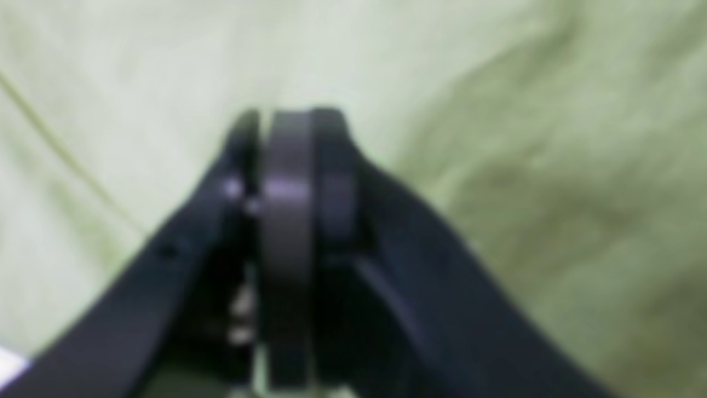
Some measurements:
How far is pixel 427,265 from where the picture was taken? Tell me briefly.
The camera is separated from pixel 427,265 by 0.080 m.
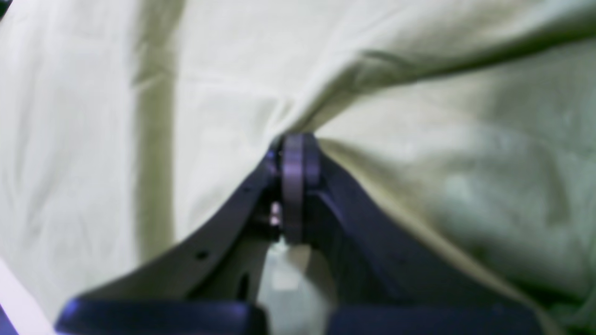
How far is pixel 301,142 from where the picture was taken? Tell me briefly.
The camera is separated from pixel 301,142 by 0.097 m.
